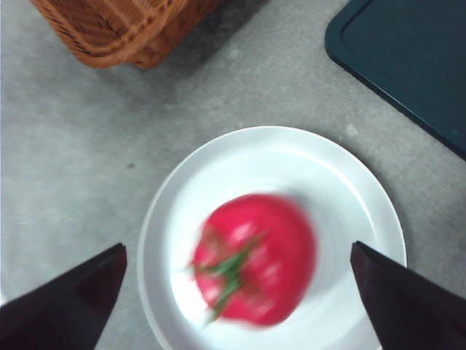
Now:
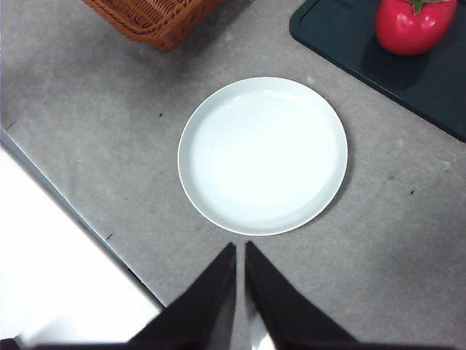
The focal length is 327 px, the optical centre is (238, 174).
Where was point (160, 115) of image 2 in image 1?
[130, 167]
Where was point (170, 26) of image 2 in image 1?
[137, 44]
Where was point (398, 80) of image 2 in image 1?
out of view
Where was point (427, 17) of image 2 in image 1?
out of view
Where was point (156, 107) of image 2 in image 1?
[127, 154]
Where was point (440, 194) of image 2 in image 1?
out of view
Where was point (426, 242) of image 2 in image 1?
out of view
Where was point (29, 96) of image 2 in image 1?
out of view
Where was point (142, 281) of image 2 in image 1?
out of view
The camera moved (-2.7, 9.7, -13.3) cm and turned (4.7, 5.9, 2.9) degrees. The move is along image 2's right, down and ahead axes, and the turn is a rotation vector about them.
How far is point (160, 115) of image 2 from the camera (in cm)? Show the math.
Match in image 1: (130, 167)
Lens distortion: small
Corrected for the turn = (130, 167) rotated by (-4.7, -5.9, -2.9) degrees = (91, 201)
Shift in y = 201 - 115 = 86 px
Pixels from centre = 201 - 174 = 27 px
Depth = (focal length · move down - pixels from centre · move ahead) / shift = (327 · 9.7 - 27 · (-13.3)) / 86 = (3171.9 - (-359.1)) / 86 = 3531 / 86 = 41.1 cm
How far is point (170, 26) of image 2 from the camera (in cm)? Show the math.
Match in image 1: (137, 44)
Lens distortion: small
Corrected for the turn = (137, 44) rotated by (-4.7, -5.9, -2.9) degrees = (96, 76)
Shift in x = 96 - 170 = -74 px
Pixels from centre = 96 - 238 = -142 px
Depth = (focal length · move right - pixels from centre · move ahead) / shift = (327 · (-2.7) - (-142) · (-13.3)) / (-74) = (-882.9 - 1888.6) / (-74) = -2771.5 / (-74) = 37.5 cm
